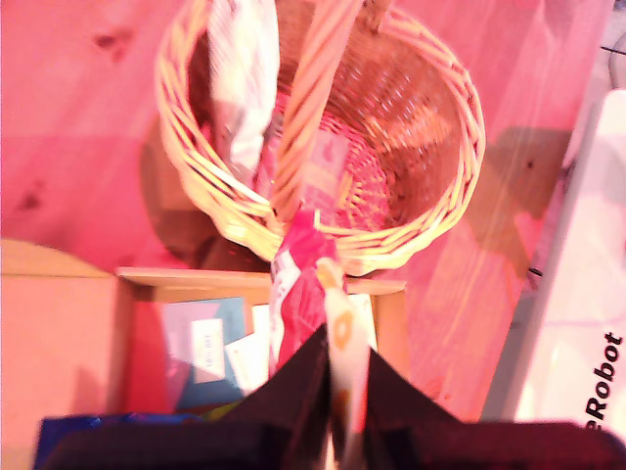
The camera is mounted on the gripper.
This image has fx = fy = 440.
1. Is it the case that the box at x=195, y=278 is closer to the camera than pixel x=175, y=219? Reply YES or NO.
YES
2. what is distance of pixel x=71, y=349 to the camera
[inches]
10.6
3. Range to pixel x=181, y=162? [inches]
10.0
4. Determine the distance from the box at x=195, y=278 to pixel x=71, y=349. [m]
0.083
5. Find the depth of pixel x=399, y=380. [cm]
9.4
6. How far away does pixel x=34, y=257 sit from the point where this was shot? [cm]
24.9
